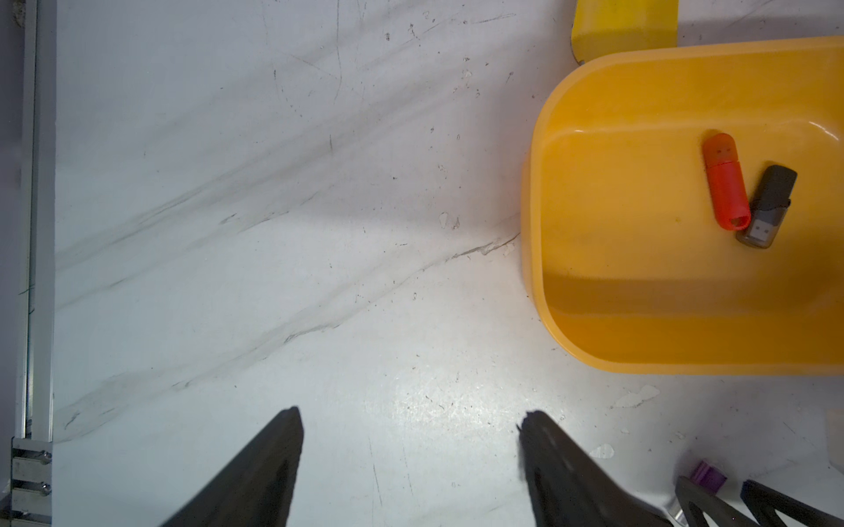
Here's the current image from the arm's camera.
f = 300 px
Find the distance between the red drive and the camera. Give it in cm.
about 20.6 centimetres

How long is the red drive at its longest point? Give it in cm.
about 6.5 centimetres

